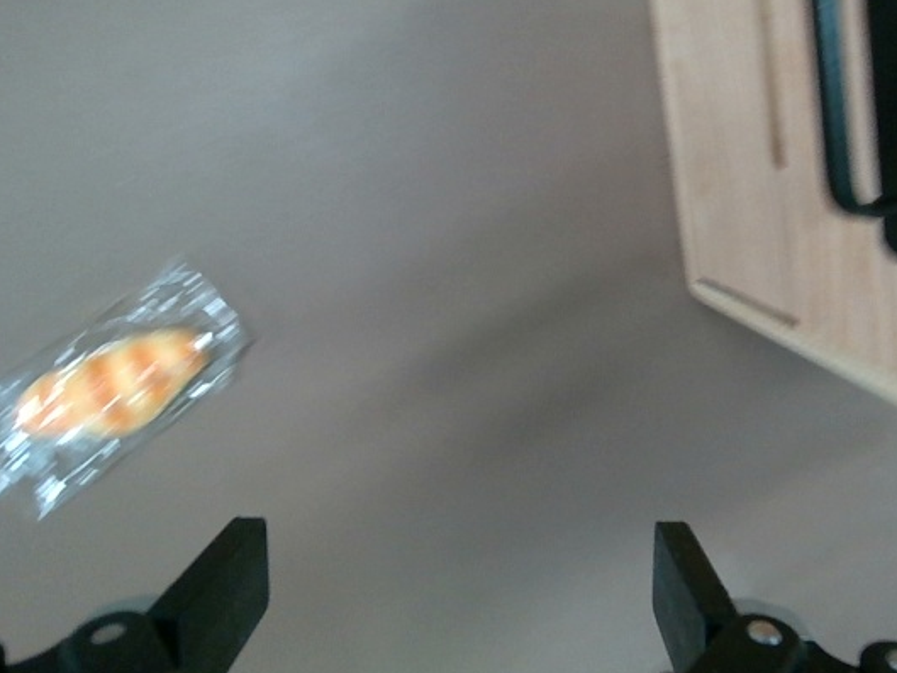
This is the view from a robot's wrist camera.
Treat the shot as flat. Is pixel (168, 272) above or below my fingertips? Above.
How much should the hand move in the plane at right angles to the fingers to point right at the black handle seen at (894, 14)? Right: 0.165 meters, then up: 0.142 meters.
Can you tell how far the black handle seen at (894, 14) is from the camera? Roughly 0.255 meters.
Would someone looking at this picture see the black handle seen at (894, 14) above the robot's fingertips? Yes.
